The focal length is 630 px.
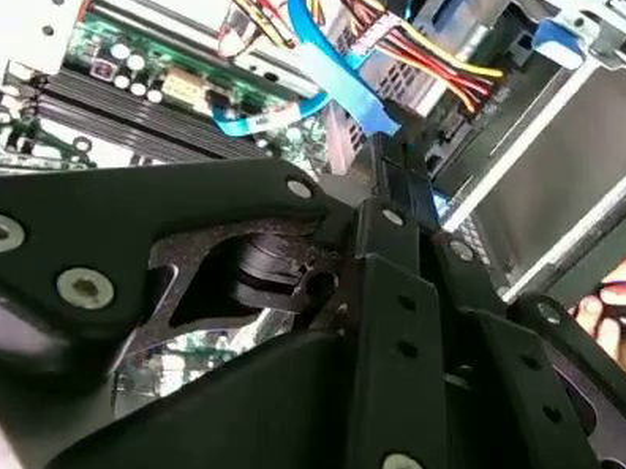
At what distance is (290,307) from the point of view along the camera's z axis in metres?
0.116

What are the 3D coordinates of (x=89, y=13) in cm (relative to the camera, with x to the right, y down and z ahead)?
(-11.8, -11.7, 33.3)

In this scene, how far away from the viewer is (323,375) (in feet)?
0.277

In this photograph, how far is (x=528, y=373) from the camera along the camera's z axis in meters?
0.090

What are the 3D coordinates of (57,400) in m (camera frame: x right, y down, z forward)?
(-0.029, 0.019, 0.072)

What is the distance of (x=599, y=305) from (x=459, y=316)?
0.404 metres

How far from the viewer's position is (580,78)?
0.187 m

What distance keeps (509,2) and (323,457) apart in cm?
15.6

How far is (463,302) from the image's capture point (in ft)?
0.371

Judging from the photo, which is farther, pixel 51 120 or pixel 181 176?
pixel 51 120

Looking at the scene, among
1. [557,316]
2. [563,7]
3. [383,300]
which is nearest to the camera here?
[383,300]

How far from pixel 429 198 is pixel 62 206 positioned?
88 mm

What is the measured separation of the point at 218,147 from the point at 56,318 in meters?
0.315

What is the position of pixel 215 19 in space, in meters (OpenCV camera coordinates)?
(-0.053, -0.118, 0.344)

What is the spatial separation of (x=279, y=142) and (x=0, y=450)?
1.034 feet

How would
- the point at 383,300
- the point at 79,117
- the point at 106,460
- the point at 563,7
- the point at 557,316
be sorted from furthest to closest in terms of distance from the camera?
the point at 79,117 > the point at 563,7 > the point at 557,316 > the point at 383,300 > the point at 106,460

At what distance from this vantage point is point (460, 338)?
0.105m

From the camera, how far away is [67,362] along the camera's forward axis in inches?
2.74

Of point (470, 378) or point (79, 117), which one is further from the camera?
point (79, 117)

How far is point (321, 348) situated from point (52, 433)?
36 millimetres

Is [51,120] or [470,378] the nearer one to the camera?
[470,378]

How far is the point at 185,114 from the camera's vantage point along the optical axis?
36.3 cm

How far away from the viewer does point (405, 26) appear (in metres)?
0.185
